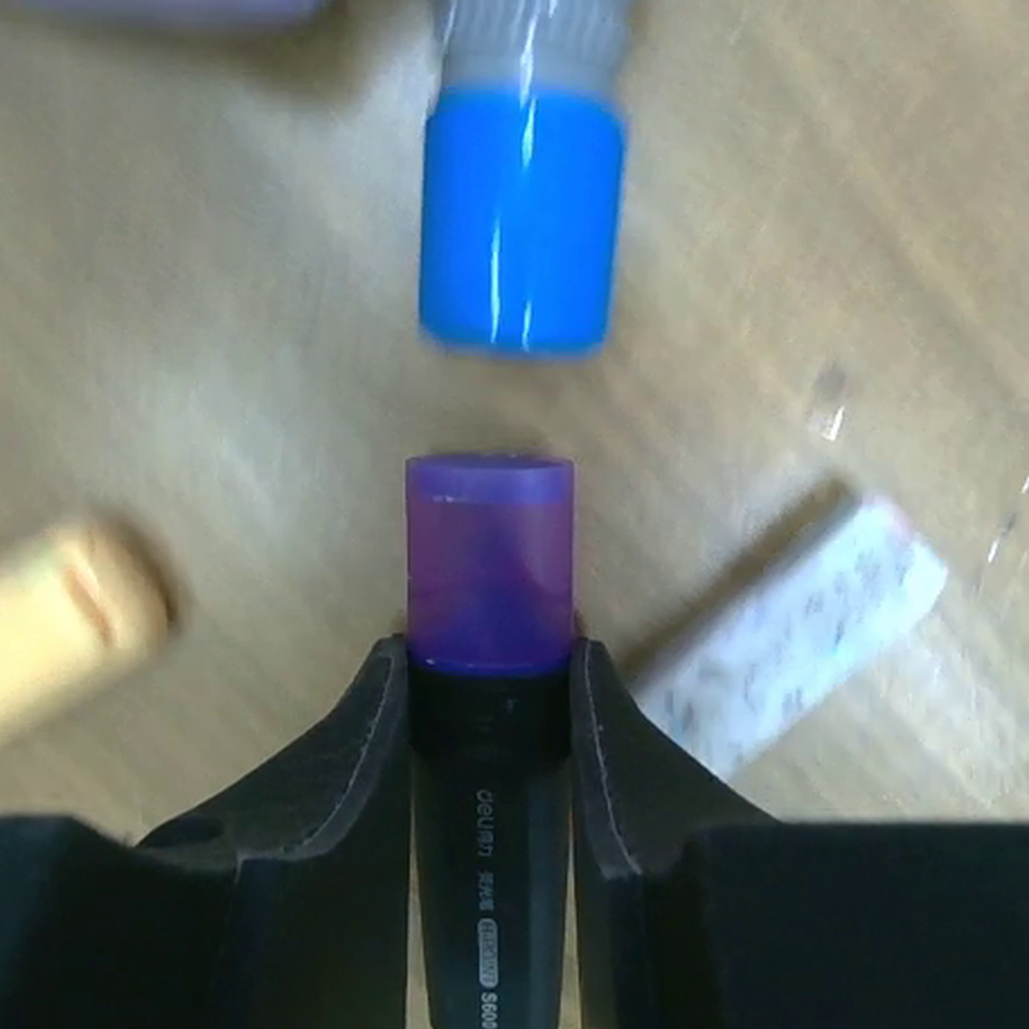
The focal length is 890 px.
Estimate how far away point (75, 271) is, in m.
0.135
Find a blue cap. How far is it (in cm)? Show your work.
Location: (521, 167)
Endpoints: (508, 351), (529, 93)
Size in the image = √((529 - 508)² + (351 - 93)²) = 259 px
Real size ≈ 3.1 cm
Distance = focal length × real size / size in the image = 890 × 3.1 / 259 = 10.7 cm
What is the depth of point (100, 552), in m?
0.137
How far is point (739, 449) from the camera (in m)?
0.145
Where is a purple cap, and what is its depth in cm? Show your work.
Location: (491, 516)
Endpoints: (408, 565), (570, 565)
Size in the image = 570 - 408 = 162 px
Real size ≈ 2.4 cm
Distance = focal length × real size / size in the image = 890 × 2.4 / 162 = 13.2 cm
